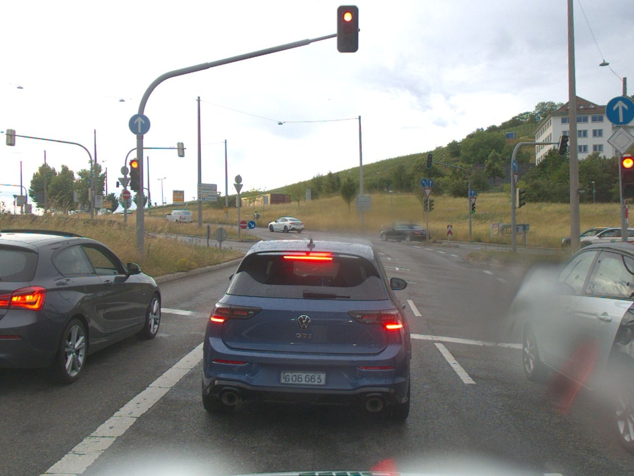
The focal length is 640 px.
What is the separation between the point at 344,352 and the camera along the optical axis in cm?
484

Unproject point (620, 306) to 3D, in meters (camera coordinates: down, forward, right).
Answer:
(0.53, 5.18, 2.46)

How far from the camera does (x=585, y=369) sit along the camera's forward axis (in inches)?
226

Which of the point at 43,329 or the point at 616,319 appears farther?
the point at 43,329

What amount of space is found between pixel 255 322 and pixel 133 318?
3875mm

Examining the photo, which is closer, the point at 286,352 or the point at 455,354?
the point at 286,352

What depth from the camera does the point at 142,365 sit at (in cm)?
734

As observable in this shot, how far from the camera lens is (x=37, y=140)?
4063cm

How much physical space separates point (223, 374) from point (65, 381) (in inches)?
84.1

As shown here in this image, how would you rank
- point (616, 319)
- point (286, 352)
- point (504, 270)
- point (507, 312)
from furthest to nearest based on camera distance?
1. point (504, 270)
2. point (507, 312)
3. point (616, 319)
4. point (286, 352)

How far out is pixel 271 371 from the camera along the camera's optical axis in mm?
4795

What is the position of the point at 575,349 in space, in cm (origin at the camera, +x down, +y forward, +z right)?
(99, 598, 241)

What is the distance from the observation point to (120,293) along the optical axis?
770cm

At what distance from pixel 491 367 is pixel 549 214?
2568 inches

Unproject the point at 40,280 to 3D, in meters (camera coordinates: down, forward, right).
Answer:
(0.37, 5.89, -2.55)

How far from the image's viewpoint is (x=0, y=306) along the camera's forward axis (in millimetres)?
5671

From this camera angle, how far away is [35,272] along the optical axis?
603 cm

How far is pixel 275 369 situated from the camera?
4690 millimetres

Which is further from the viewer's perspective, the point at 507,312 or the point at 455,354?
the point at 507,312

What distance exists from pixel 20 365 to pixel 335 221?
70440 mm

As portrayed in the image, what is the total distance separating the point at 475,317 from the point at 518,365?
4857 mm

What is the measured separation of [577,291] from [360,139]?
62.5 metres

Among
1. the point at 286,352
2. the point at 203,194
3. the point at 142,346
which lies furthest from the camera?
the point at 203,194
